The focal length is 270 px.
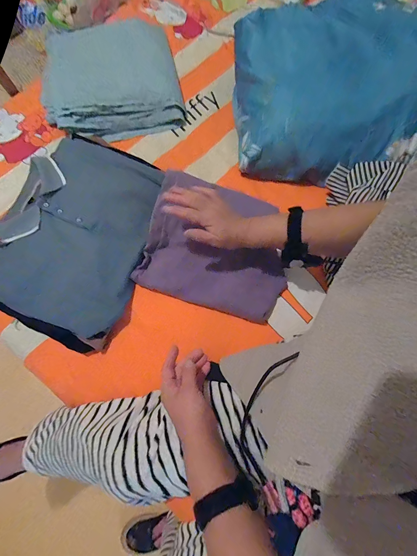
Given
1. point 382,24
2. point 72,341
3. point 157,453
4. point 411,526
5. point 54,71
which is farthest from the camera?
point 54,71

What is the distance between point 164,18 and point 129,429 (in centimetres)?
107.9

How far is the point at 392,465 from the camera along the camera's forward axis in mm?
170

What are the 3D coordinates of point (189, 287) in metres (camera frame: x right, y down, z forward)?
(-0.038, 0.018, 0.521)

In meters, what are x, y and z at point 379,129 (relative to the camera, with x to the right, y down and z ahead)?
(0.350, -0.304, 0.545)

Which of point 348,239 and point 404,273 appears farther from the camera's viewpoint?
point 348,239

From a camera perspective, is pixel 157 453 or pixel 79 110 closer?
pixel 157 453

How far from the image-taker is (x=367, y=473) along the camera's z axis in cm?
17.7

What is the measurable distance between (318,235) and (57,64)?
748 mm

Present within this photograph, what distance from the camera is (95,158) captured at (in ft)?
1.917

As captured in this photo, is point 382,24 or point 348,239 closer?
point 348,239

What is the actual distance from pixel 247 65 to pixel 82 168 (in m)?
0.430

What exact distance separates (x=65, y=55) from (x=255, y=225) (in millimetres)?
670

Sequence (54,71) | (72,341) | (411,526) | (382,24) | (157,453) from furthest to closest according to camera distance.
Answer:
1. (54,71)
2. (382,24)
3. (72,341)
4. (157,453)
5. (411,526)

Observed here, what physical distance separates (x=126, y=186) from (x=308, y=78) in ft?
1.416

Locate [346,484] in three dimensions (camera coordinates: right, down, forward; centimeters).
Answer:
(9.5, 14.2, 18.3)

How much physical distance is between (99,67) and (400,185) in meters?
0.769

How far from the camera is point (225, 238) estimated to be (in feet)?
1.484

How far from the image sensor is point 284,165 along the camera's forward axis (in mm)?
593

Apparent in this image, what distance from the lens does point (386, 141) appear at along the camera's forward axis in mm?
544

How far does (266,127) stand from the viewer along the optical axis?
551mm

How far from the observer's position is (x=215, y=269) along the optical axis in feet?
1.734

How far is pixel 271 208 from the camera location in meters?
0.572
